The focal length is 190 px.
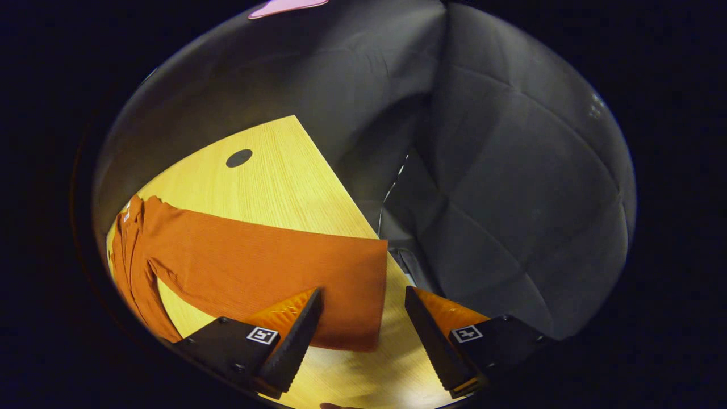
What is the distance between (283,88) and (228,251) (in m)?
0.375

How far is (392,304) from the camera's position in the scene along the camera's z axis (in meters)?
0.142

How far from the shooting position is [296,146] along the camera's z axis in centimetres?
29.0

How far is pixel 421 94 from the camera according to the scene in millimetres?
399

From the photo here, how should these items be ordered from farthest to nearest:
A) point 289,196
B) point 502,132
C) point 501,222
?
point 501,222, point 502,132, point 289,196

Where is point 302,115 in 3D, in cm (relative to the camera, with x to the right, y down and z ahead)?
(-15.3, -26.1, 38.0)

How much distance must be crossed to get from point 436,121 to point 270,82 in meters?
0.435

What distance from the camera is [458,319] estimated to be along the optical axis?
0.258 feet

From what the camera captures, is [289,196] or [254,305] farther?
[289,196]

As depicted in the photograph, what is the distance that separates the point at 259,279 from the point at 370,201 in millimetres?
812

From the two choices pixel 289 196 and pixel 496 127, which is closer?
pixel 289 196

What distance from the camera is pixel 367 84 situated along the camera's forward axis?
13.57 inches

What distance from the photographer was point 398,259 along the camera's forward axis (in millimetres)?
981

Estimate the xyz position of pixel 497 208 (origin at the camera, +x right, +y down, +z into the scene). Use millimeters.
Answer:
(310, -1, 347)

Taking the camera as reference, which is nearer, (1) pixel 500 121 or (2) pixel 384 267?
(2) pixel 384 267

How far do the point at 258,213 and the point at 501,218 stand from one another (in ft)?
1.555

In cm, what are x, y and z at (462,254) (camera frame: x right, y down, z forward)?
(30.3, 16.1, 49.3)

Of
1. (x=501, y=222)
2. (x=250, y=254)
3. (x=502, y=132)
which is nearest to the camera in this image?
(x=250, y=254)

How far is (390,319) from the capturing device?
132 mm

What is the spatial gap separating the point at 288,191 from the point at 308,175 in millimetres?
39

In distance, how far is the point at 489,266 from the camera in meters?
0.401

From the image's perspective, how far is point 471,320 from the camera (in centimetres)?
7.4

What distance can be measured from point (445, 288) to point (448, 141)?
605 mm
